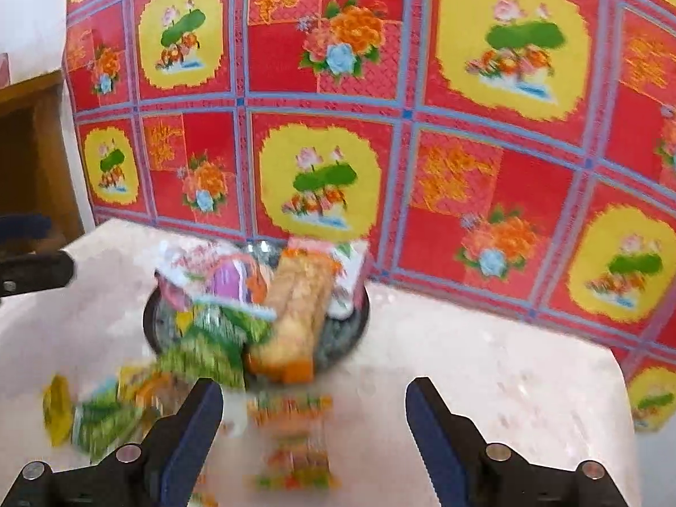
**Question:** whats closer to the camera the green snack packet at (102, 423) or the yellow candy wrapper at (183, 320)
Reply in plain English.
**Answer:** The green snack packet is closer.

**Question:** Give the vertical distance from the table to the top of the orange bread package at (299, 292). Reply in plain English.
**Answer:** Its top is 5.1 cm up.

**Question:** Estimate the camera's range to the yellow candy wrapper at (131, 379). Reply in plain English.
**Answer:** It's roughly 19.6 cm from the lens.

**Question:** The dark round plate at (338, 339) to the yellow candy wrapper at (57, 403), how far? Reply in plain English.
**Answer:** 20.0 cm

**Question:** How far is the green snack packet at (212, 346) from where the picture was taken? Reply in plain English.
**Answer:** Maybe 18.6 cm.

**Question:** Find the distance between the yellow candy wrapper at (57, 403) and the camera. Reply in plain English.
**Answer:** Depth: 17.1 cm.

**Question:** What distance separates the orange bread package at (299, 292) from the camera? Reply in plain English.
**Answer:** 22.8 cm from the camera.

